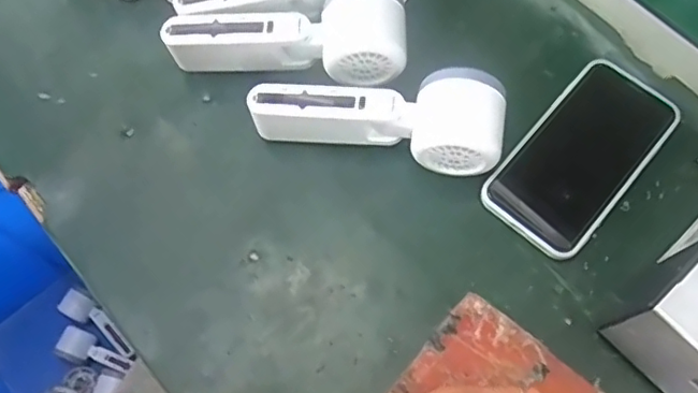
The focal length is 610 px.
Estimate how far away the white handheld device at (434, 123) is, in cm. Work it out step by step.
Opposite edges: (249, 114), (506, 114)
Physical size across the view ~ 17.2 cm
Apparent size = 506 - 249 = 257 px
Depth = focal length * physical size / apparent size = 610 * 17.2 / 257 = 40.8 cm
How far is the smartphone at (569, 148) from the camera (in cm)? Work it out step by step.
Opposite edges: (638, 79), (518, 233)
Physical size across the view ~ 13.5 cm
Apparent size = sqrt((638 - 518)**2 + (233 - 79)**2) = 195 px
Depth = focal length * physical size / apparent size = 610 * 13.5 / 195 = 42.2 cm
